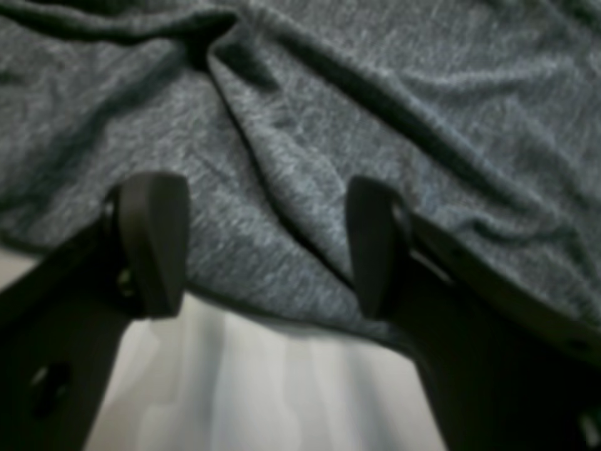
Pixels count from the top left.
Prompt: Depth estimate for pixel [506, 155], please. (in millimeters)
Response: 204 millimeters

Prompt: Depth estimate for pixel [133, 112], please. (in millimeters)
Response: 157 millimeters

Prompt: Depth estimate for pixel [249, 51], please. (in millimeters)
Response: 168 millimeters

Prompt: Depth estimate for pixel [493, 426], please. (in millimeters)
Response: 65 millimeters

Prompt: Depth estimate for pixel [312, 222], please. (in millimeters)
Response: 167 millimeters

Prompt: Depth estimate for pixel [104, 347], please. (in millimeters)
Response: 75 millimeters

